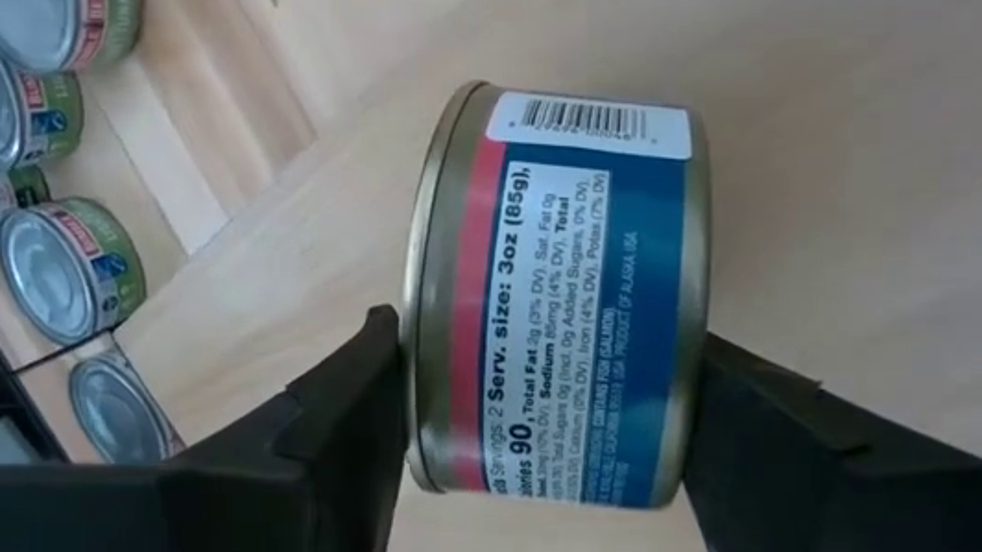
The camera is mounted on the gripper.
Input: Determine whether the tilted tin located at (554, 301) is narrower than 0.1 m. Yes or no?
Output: Yes
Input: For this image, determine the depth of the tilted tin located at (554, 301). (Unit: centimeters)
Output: 8.3 cm
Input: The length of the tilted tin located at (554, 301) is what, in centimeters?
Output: 6.6 cm
